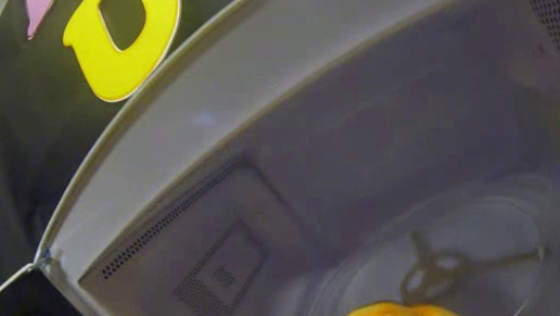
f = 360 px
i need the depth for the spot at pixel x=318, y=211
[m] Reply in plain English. The camera is separated from the spot at pixel x=318, y=211 by 0.366 meters.
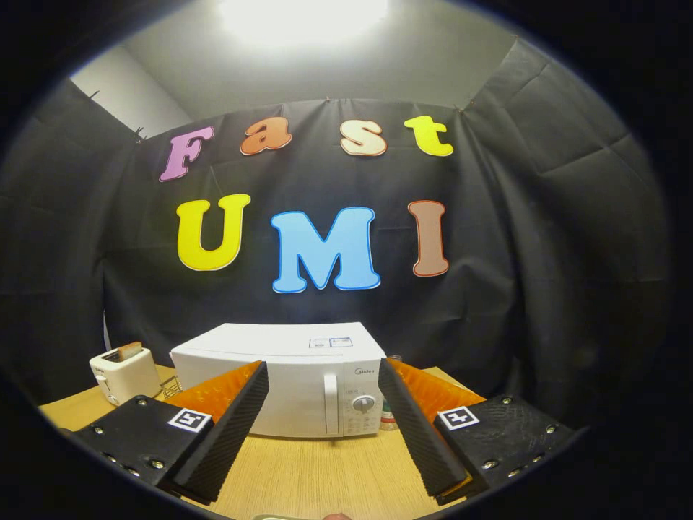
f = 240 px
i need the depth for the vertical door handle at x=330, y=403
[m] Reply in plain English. The camera is separated from the vertical door handle at x=330, y=403 by 0.325 meters.
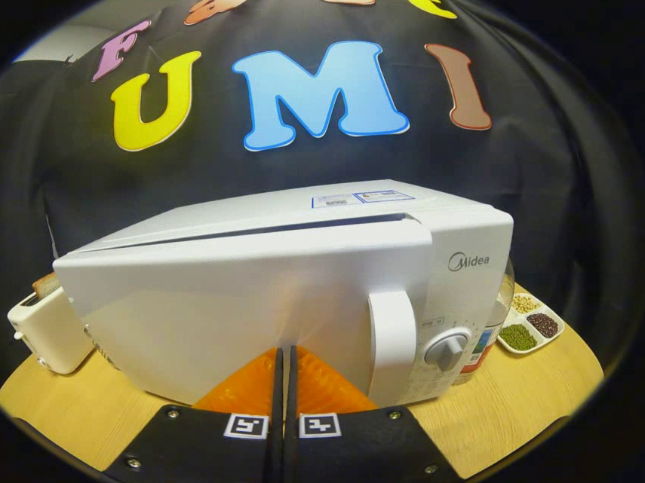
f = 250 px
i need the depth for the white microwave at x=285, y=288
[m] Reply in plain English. The camera is separated from the white microwave at x=285, y=288 by 0.123 meters.
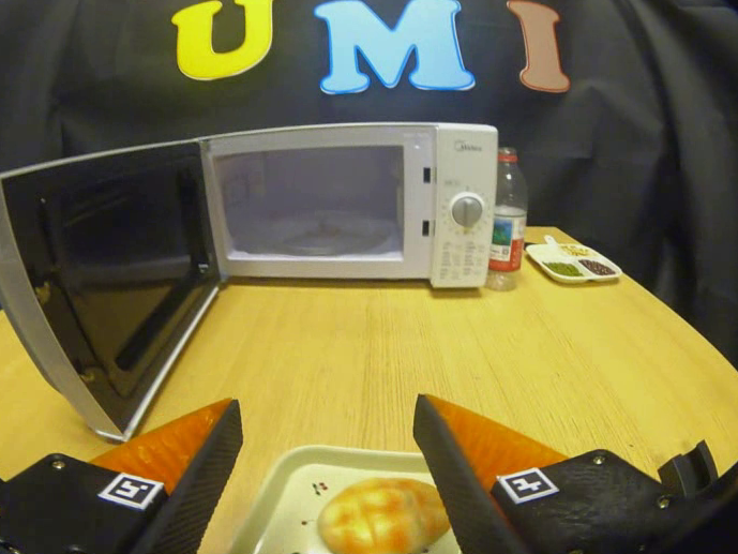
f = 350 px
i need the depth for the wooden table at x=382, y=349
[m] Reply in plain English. The camera is separated from the wooden table at x=382, y=349 by 0.358 meters.
